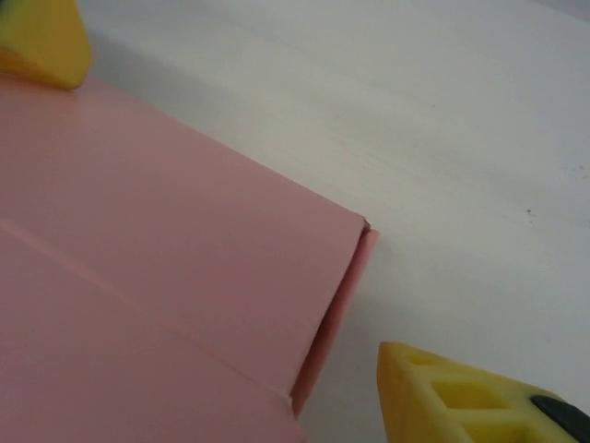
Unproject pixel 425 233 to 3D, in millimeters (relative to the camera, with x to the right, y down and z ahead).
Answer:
(67, 6, 188)

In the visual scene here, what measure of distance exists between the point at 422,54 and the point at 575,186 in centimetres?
14.7

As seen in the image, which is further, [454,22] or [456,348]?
[454,22]

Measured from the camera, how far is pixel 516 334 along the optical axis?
0.165 meters

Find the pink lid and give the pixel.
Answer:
[138,277]

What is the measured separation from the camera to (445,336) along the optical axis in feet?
0.519

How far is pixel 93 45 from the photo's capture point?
0.219 m

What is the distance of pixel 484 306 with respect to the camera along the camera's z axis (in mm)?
170

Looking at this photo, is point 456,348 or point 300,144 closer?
point 456,348

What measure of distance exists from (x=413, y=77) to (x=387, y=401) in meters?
0.242

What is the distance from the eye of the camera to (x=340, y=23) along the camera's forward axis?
28.6 centimetres

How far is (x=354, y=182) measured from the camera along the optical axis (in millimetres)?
197

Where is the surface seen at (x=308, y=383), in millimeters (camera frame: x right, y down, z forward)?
(4, 62, 137)

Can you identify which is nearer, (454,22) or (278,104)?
(278,104)

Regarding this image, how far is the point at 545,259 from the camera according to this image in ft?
0.634

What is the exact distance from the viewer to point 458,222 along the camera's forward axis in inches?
7.71

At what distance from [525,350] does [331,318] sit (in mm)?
91

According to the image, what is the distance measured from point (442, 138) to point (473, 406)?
19.3cm
